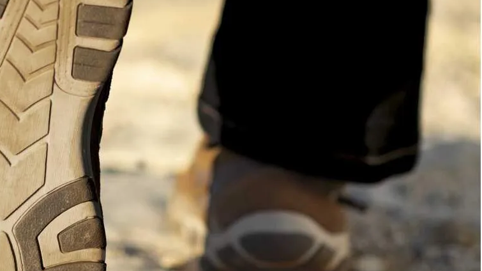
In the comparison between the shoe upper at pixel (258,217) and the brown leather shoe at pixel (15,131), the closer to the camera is the brown leather shoe.
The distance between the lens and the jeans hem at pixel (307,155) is 40.4 in.
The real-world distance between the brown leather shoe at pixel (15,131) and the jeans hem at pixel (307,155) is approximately 11.7 in.
